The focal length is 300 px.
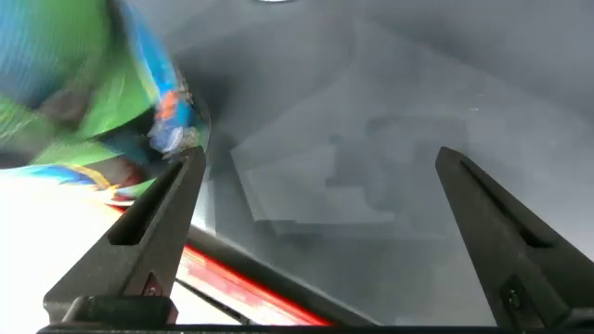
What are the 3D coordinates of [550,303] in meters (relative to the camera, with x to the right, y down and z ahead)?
(0.054, 0.029, 0.066)

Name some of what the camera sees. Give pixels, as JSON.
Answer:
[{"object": "can", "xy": [83, 93]}]

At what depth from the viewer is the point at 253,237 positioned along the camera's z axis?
0.436ft

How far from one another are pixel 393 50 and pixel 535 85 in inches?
2.89

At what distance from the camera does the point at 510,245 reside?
0.08 metres

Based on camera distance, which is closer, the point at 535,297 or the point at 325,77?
the point at 535,297

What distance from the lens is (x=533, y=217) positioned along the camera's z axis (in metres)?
0.08

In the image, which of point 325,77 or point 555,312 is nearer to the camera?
point 555,312

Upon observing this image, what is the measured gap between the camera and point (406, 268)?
13.1 cm

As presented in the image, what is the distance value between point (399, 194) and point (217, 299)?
0.329 feet

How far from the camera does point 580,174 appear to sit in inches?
5.70

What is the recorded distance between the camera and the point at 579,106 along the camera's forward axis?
154 mm

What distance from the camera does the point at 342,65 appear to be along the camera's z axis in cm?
15.6

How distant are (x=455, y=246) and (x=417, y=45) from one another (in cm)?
10.2

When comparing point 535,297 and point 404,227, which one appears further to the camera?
point 404,227

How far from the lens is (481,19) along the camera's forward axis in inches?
6.51

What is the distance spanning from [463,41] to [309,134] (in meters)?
0.10

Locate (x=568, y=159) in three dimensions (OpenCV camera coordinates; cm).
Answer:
(13.0, -0.5, 14.7)
